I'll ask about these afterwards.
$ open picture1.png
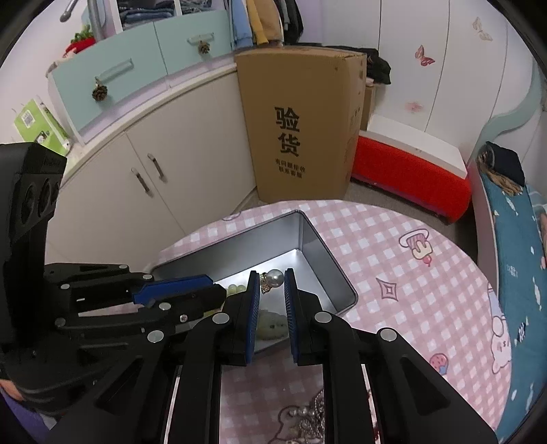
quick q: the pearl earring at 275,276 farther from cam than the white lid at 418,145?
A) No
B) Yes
A
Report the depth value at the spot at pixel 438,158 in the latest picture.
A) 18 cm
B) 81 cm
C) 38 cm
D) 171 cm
B
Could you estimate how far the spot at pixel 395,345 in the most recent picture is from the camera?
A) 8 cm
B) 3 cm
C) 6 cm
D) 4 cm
C
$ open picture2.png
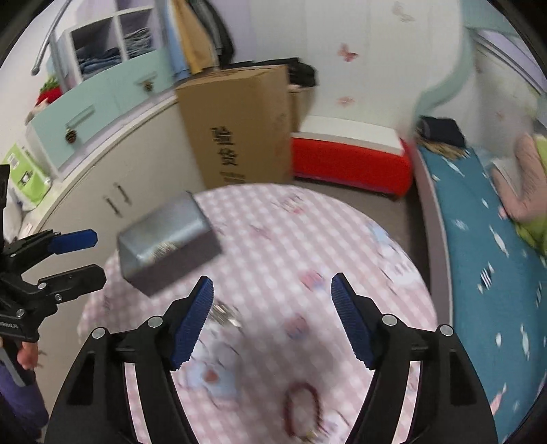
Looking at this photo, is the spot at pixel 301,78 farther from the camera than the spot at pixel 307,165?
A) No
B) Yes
A
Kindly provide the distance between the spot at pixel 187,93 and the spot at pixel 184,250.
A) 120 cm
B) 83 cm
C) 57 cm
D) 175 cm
B
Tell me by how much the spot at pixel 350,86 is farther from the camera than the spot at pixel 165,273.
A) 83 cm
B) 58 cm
A
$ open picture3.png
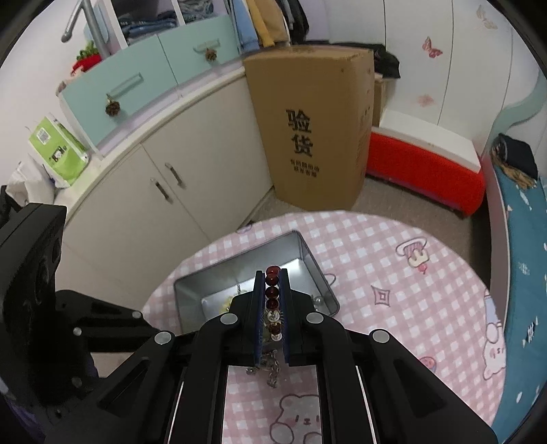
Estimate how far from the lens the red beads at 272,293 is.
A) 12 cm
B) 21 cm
A
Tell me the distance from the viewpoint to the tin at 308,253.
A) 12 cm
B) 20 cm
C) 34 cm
B
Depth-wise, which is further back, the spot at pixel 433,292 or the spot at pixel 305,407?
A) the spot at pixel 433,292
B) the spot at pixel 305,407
A
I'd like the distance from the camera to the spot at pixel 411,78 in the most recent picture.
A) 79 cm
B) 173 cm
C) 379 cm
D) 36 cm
A
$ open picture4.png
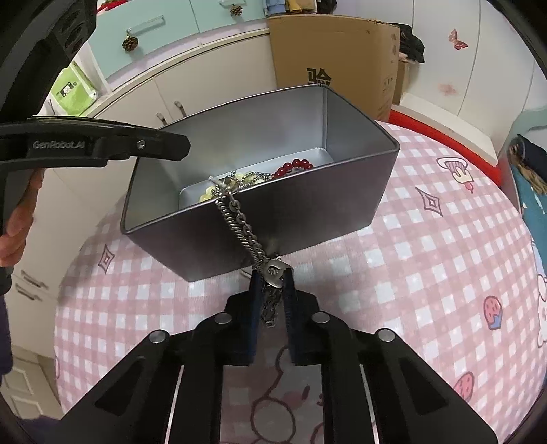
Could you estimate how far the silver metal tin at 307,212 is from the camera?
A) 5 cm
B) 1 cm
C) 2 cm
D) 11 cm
D
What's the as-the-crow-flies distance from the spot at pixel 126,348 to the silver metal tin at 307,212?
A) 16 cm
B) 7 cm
A
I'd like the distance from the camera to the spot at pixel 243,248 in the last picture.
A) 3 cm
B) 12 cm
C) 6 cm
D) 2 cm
B
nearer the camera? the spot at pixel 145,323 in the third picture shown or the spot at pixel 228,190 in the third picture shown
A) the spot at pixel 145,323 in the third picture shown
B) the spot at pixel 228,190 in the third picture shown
A
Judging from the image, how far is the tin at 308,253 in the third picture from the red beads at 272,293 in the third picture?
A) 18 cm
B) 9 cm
B
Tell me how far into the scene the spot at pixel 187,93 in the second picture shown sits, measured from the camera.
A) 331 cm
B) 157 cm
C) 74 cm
C
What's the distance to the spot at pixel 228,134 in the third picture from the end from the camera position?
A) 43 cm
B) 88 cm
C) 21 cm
B
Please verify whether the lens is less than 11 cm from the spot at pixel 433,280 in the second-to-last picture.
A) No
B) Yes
A
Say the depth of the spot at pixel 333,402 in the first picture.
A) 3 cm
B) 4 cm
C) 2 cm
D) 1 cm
B
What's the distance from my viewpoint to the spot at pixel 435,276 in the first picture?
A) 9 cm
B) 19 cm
B
